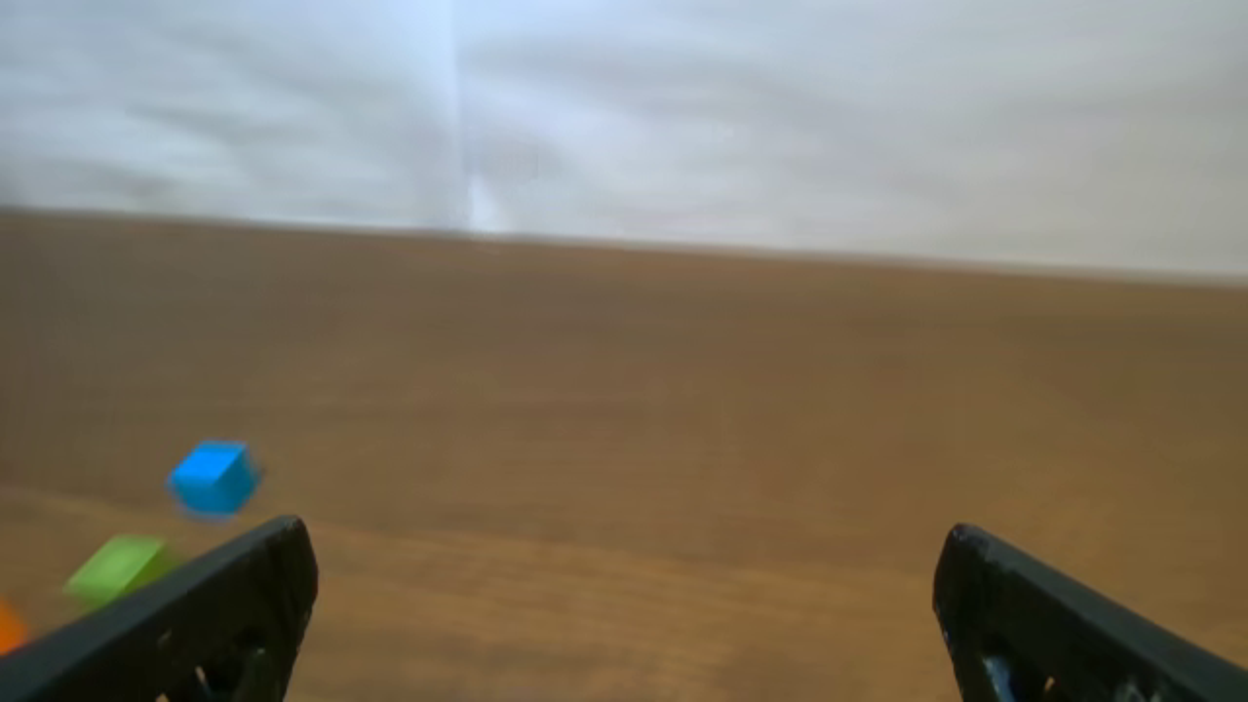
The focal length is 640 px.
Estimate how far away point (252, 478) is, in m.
0.35
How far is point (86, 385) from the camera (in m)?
0.43
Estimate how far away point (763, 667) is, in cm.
26.6
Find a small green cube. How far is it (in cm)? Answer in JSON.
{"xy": [131, 558], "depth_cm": 28.3}
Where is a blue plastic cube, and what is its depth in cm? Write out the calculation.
Position in the image: (215, 478)
Endpoints: (194, 452), (240, 505)
Size in pixels = √((240 - 194)² + (505 - 452)²) = 70 px
True size ≈ 3.7 cm
Depth = focal length × true size / size in pixels = 640 × 3.7 / 70 = 33.8 cm
